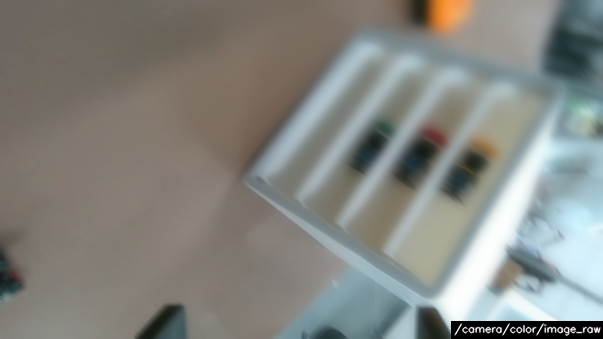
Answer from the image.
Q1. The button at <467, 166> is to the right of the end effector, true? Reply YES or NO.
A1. YES

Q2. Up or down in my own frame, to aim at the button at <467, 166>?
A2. up

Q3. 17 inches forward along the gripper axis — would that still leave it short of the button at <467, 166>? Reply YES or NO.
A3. NO

